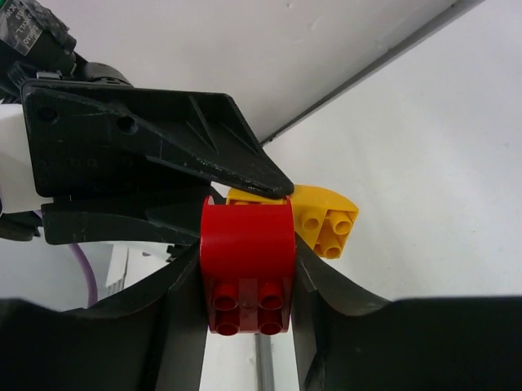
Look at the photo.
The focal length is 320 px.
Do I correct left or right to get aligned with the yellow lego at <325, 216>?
right

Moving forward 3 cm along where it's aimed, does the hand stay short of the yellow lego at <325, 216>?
No.

